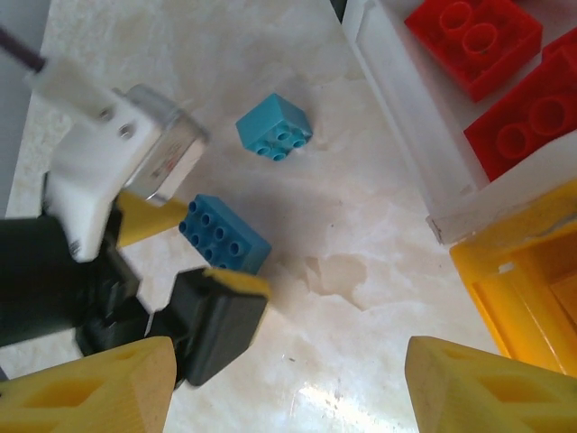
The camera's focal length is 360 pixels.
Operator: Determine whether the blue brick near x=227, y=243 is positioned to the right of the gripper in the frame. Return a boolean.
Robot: False
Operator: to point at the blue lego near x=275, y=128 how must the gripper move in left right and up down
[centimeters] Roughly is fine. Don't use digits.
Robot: One centimetre to the left, then three centimetres up.
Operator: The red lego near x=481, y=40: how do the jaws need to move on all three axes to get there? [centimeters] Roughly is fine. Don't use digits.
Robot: Eight centimetres to the right, then eight centimetres up, then ten centimetres forward.
